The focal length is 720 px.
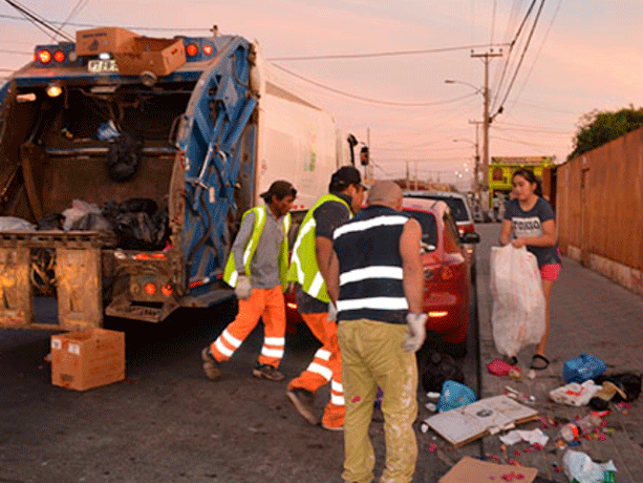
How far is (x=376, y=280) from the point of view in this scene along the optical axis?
375cm

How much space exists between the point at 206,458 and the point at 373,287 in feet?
5.42

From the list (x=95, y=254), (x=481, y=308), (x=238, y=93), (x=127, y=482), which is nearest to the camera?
(x=127, y=482)

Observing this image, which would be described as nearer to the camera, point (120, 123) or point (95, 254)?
point (95, 254)

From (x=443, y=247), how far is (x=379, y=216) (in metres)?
3.16

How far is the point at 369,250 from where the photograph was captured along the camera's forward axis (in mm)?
3762

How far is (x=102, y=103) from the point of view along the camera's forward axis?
27.4 ft

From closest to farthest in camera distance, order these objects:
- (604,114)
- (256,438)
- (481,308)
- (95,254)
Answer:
1. (256,438)
2. (95,254)
3. (481,308)
4. (604,114)

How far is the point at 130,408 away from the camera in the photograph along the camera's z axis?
5.48m

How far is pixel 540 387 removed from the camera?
18.8 ft

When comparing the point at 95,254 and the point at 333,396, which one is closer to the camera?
the point at 333,396

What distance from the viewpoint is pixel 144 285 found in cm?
642

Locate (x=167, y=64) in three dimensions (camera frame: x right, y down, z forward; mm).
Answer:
(-1509, -1730, 7101)

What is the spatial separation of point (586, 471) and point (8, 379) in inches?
188

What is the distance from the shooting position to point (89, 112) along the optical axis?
8.46 m

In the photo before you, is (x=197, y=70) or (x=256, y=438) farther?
(x=197, y=70)

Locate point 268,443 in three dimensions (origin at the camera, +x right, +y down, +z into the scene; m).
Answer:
(-0.35, 1.33, 4.76)

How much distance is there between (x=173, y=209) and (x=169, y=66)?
1.67 metres

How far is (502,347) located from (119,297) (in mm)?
3434

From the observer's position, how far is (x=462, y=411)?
16.7 feet

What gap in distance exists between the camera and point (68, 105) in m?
8.32

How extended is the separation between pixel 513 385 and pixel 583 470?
1.95 metres

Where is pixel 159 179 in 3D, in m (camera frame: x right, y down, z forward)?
(-1.84, -0.71, 8.25)
